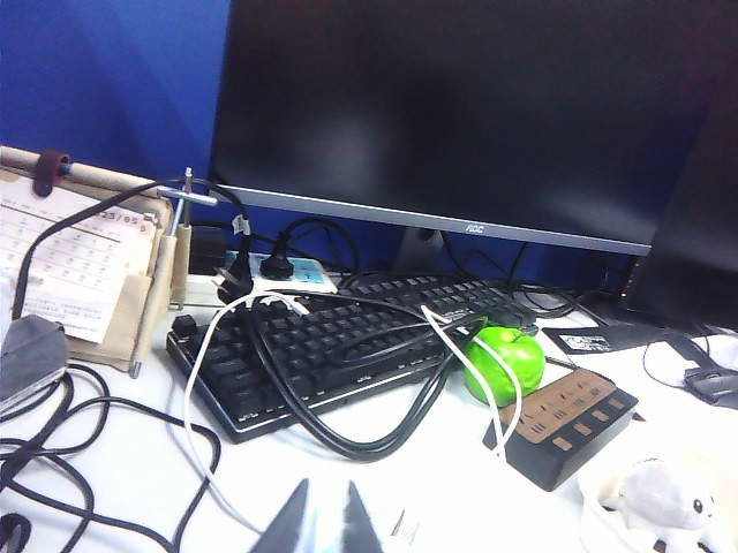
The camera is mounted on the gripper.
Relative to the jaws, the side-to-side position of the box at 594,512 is 15.5 cm to the right.
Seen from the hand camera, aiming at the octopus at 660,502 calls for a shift down.
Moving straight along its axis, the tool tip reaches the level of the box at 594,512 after 17.5 cm.
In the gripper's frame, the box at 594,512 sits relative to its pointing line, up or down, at 23.6 cm down.
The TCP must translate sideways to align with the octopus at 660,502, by 20.8 cm to the right.
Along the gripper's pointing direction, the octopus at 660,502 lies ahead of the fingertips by 18.7 cm.
